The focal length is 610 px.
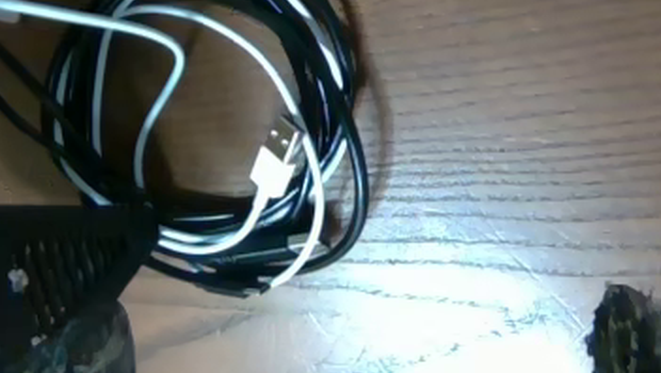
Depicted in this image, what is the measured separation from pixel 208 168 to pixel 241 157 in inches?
0.61

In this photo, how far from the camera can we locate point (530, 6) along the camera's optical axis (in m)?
0.19

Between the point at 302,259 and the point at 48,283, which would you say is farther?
the point at 302,259

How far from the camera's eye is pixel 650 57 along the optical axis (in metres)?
0.18

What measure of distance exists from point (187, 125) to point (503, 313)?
13.7 centimetres

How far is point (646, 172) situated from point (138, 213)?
0.574ft

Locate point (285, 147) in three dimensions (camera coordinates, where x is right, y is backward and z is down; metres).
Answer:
(-0.016, -0.224, -0.014)

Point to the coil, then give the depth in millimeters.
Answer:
[213,113], 232 millimeters

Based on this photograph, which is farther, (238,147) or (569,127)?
(238,147)

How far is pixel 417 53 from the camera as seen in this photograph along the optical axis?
20.4 centimetres

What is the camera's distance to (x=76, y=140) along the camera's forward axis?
0.24 metres

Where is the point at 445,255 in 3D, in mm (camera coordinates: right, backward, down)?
(41, -222, 24)

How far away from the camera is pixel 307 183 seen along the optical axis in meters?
0.22

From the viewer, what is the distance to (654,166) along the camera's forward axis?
0.19 m

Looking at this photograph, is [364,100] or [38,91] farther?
[38,91]

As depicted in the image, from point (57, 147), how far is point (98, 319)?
173mm

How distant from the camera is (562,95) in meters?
0.19

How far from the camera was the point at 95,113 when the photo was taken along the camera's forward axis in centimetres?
23.8
